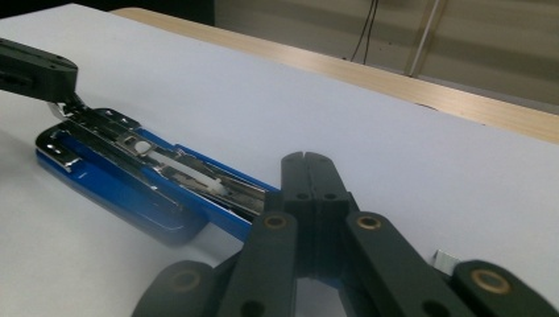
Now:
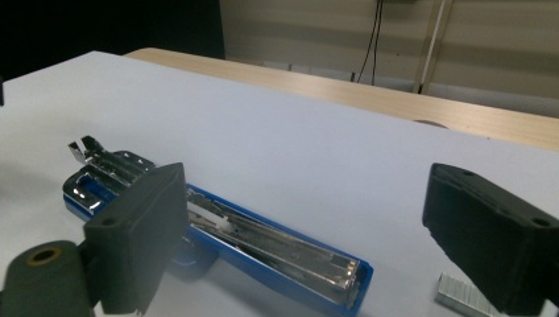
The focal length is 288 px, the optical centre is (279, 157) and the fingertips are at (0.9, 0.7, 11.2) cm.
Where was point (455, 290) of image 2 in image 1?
[450, 266]
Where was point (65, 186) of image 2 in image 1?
[38, 140]
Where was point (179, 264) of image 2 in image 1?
[165, 229]
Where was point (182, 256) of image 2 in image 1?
[169, 220]
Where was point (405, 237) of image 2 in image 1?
[400, 210]
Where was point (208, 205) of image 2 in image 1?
[200, 167]
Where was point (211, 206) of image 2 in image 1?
[203, 168]
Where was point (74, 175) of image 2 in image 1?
[49, 129]
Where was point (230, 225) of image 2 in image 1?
[223, 187]
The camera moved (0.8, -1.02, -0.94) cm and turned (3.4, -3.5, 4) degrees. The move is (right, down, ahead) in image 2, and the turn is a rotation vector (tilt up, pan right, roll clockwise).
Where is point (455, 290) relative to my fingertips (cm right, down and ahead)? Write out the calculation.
Match in image 1: (450, 266)
Lens distortion: small
Corrected for the turn = (450, 266) rotated by (-3.4, 3.5, -4) degrees = (488, 277)
Parallax in x = 488 - 455 = 33 px
Pixels from centre = 488 - 279 = 209 px
Depth = (focal length × move right - pixels from centre × move ahead) / parallax = (288 × 0.8 - 209 × (-0.94)) / 33 = (230.4 - (-196.46)) / 33 = 426.86 / 33 = 12.9 cm
Right of the camera = (x - centre x) × depth / focal length = (455 - 279) × 12.9 / 288 = 7.9 cm
Down from the camera = (y - centre y) × depth / focal length = (290 - 157) × 12.9 / 288 = 6.0 cm
Offset = (right, down, depth) - fingertips = (7.9, 6.0, 12.9) - (0.9, 0.7, 11.2) = (7.0, 5.3, 1.7) cm
Between the fingers? no
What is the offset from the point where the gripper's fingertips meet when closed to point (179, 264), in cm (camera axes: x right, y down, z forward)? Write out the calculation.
Match in image 1: (165, 229)
Lens distortion: small, but the shift is too small to rely on once the turn is undone
Estimated depth ≈ 15.7 cm
Right of the camera = (x - centre x) × depth / focal length = (179 - 279) × 15.7 / 288 = -5.5 cm
Down from the camera = (y - centre y) × depth / focal length = (264 - 157) × 15.7 / 288 = 5.8 cm
Offset = (right, down, depth) - fingertips = (-5.5, 5.8, 15.7) - (0.9, 0.7, 11.2) = (-6.4, 5.1, 4.5) cm
Between the fingers? no
